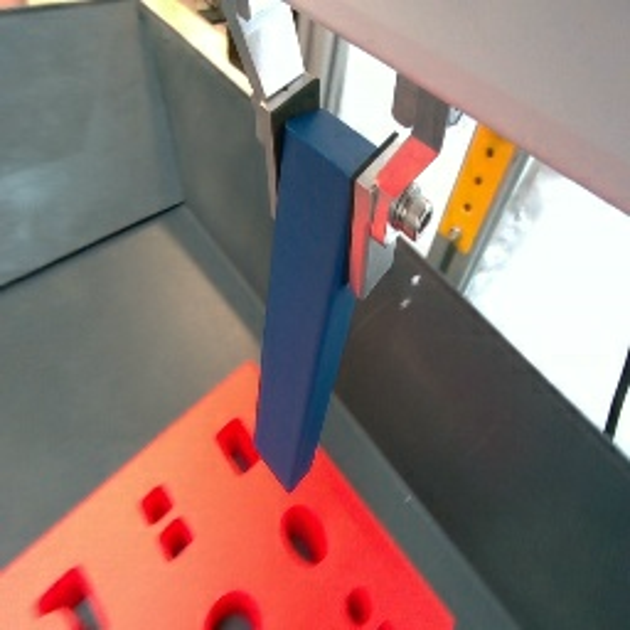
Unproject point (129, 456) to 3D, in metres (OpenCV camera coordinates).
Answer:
(-0.161, 0.096, 0.344)

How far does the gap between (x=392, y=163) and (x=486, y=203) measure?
24.3cm

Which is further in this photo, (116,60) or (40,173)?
(116,60)

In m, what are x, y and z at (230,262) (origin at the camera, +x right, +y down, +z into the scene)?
(-0.099, -0.051, 0.491)

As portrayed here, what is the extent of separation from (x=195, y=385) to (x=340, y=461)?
15.8cm

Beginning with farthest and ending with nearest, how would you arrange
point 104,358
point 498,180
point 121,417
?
point 104,358 → point 121,417 → point 498,180

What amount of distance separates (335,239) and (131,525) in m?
0.24

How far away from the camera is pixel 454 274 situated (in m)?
0.36

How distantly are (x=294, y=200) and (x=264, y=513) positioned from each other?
215mm

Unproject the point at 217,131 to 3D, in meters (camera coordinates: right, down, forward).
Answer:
(-0.108, -0.165, 0.460)

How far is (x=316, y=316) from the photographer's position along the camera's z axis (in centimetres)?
14.7

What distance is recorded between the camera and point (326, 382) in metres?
0.18

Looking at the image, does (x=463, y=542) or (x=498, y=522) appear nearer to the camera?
(x=498, y=522)

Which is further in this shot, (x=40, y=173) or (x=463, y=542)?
(x=40, y=173)

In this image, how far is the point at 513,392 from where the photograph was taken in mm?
296

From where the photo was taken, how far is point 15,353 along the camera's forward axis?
377mm

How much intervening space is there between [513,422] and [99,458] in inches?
13.78

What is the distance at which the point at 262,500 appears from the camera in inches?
11.66

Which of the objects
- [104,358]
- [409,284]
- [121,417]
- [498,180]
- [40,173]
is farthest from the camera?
[40,173]

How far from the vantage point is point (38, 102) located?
0.44 m

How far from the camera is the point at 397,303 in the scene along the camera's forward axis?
0.35m

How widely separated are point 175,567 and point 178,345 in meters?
0.19

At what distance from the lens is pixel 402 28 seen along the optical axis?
0.239ft
